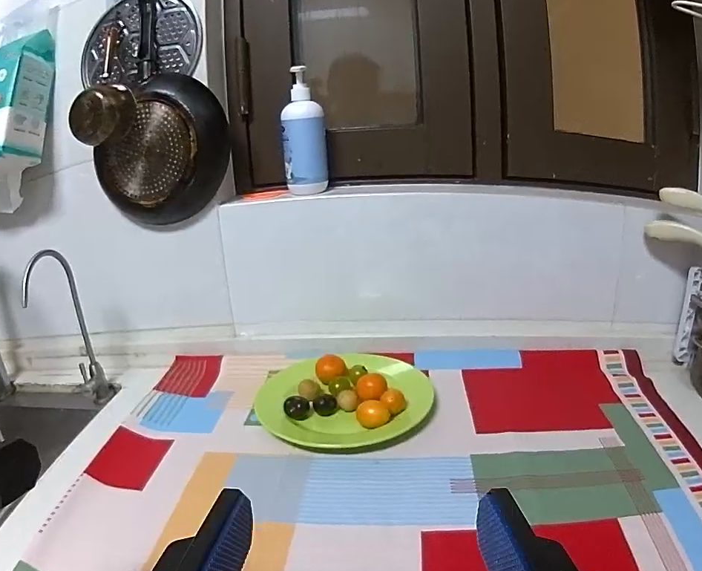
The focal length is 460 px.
From where this photo was taken, how far away is the spot at (61, 491)?
=> 400 mm
Estimate how far from the lens the spot at (660, 329) is.
=> 610 mm
What's the distance to the spot at (385, 303) from the camera position?
=> 653 mm
The spot at (629, 419) further away than the spot at (622, 117)?
=> no
What's the camera depth reading for the spot at (340, 210)?
=> 619 mm
How far is the spot at (501, 144) from where the picture was taken?
=> 632 mm
